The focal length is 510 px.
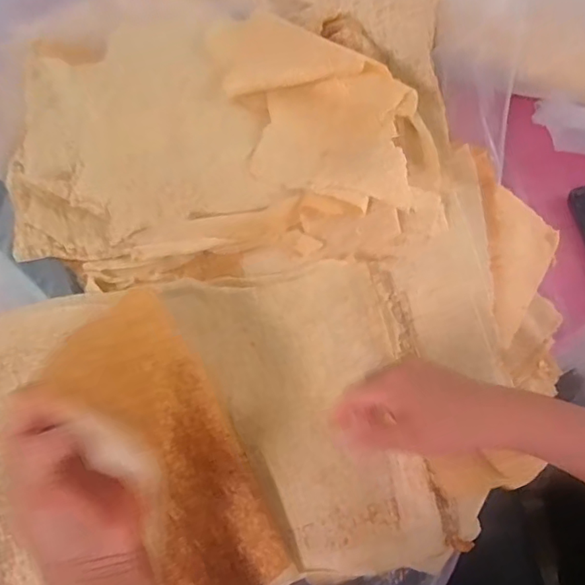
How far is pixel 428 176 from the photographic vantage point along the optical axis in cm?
59.5

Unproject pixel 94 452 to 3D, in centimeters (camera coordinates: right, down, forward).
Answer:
(-11.9, 10.1, 33.4)

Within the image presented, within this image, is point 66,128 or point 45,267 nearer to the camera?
point 45,267

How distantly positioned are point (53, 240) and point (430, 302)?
14.53 inches

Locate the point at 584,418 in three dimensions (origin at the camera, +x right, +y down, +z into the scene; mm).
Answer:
(201, 86, 317)

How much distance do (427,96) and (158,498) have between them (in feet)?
1.75

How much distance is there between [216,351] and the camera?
49.0 cm

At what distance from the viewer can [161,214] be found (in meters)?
0.56

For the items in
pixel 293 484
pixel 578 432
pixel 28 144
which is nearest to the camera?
pixel 578 432

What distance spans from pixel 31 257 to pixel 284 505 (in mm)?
335

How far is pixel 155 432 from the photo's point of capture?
424 millimetres

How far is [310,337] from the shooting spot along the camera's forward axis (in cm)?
49.5

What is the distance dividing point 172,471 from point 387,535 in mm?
185

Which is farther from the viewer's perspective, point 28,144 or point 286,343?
point 28,144

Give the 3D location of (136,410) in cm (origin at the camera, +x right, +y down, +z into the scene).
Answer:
(-11.7, 9.5, 42.0)

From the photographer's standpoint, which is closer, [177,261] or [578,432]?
[578,432]

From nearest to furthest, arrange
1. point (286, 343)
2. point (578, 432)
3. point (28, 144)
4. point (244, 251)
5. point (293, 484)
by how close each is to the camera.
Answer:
1. point (578, 432)
2. point (293, 484)
3. point (286, 343)
4. point (244, 251)
5. point (28, 144)

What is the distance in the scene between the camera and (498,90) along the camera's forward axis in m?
0.59

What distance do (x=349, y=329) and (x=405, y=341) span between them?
2.15 inches

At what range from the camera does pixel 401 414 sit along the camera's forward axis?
0.35 m

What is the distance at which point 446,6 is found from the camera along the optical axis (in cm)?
63.4

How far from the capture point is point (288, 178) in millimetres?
573

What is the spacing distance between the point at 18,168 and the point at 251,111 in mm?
243
